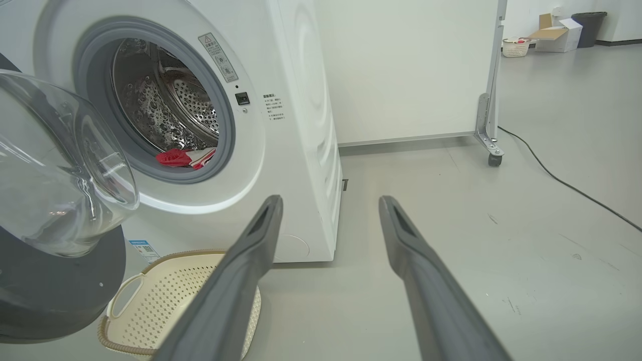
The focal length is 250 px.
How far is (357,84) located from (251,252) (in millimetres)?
958

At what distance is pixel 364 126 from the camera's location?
101.0cm

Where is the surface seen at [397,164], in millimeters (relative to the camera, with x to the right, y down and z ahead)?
(322, -141, 1031)

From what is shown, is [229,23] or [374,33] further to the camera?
[374,33]

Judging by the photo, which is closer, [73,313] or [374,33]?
[73,313]

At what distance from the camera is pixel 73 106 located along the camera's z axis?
0.364 meters

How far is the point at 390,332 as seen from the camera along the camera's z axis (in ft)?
1.632

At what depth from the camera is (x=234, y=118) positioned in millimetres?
461

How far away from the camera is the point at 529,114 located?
119.1cm

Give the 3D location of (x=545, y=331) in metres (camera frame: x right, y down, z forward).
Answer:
(0.425, 0.255, 0.444)

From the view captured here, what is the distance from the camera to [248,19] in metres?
0.351

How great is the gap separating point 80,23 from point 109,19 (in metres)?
0.061

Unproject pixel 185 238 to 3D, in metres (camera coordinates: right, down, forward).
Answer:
(-0.357, 0.109, 0.644)

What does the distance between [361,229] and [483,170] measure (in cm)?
53.1

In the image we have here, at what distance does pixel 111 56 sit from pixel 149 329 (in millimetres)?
589

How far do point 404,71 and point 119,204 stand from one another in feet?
3.000

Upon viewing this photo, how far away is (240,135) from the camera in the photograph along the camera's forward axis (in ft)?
1.576

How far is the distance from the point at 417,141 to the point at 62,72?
1.186 m

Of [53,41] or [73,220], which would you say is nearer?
[73,220]

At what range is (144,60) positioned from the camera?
0.568m

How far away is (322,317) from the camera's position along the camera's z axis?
21.63 inches

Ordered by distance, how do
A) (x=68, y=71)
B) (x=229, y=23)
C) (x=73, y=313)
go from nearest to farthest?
(x=73, y=313) → (x=229, y=23) → (x=68, y=71)

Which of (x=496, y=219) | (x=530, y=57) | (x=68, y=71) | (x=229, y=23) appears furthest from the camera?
(x=530, y=57)
